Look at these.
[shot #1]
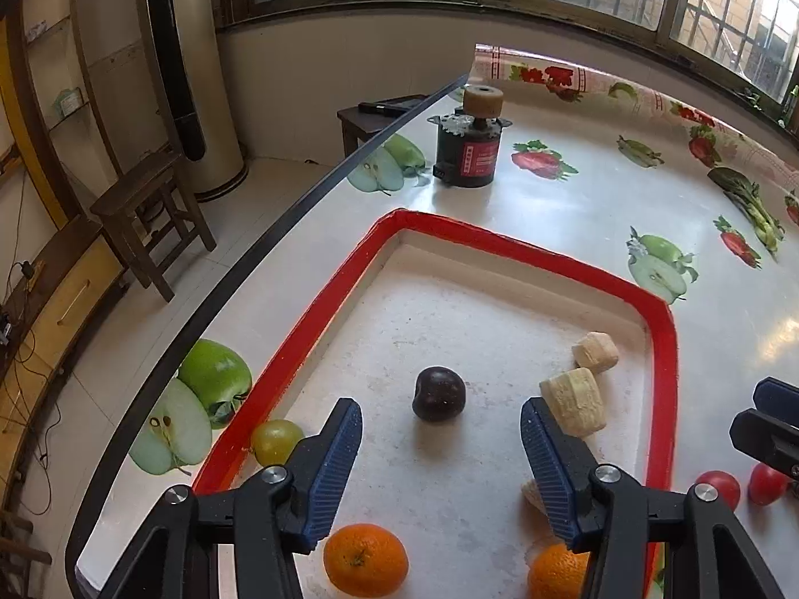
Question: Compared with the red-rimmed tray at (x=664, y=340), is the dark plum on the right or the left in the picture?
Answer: Left.

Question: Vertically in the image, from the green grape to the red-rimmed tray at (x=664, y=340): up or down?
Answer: Up.

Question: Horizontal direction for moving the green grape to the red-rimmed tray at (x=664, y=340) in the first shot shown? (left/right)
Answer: Right.

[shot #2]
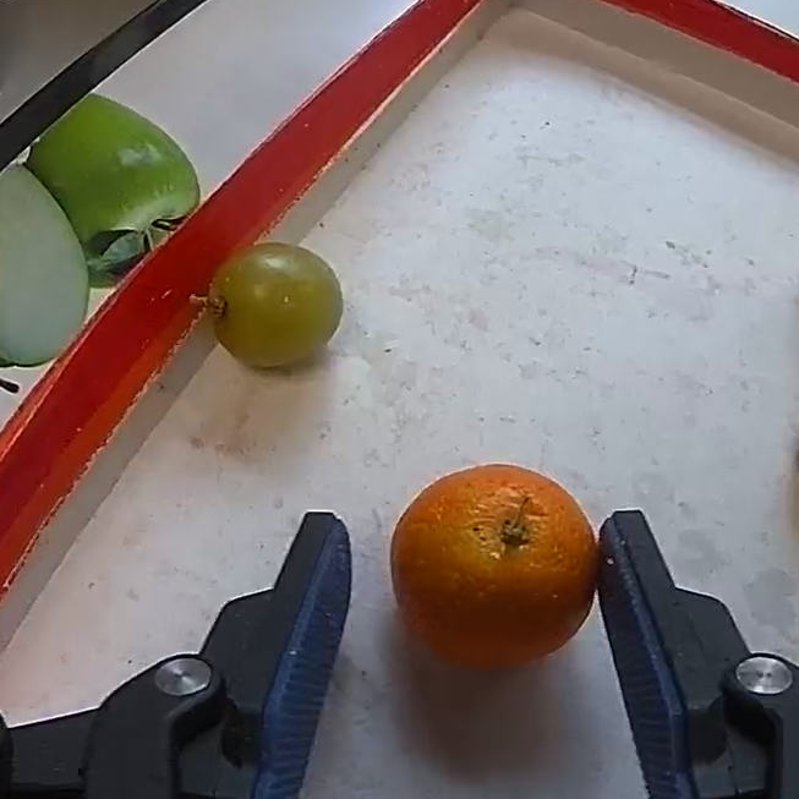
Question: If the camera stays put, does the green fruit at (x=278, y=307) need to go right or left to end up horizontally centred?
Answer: Right.

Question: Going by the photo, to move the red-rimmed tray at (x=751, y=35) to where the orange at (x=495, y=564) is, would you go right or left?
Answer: Left.

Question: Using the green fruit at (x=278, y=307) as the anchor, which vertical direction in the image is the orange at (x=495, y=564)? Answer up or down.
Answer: Down.

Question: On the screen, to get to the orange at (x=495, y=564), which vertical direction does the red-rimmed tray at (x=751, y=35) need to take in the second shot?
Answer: Down.

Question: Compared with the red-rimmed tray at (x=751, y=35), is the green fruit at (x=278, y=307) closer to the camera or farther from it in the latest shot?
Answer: Closer.

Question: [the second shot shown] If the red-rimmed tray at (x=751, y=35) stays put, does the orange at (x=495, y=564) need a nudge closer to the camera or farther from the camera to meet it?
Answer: Farther.

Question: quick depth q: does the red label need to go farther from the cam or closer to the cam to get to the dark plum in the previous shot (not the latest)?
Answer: Closer.

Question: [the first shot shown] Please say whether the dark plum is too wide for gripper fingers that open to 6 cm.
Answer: No.

